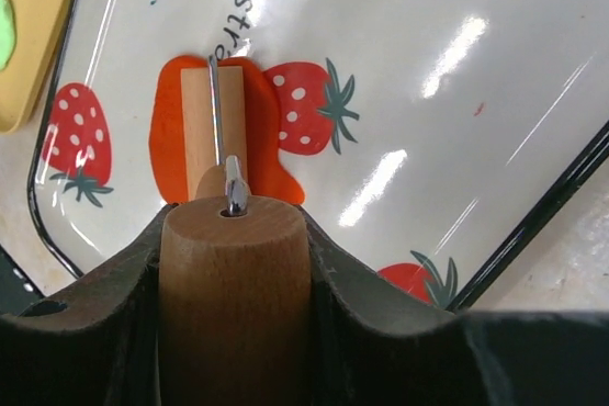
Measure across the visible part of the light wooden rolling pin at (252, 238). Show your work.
Real size ~ 2.9 cm
Opposite edges: (161, 238), (306, 238)
Size in the image = 306 - 161 = 145 px
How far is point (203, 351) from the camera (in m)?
0.087
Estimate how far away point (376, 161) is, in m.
0.219
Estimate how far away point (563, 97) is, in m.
0.176
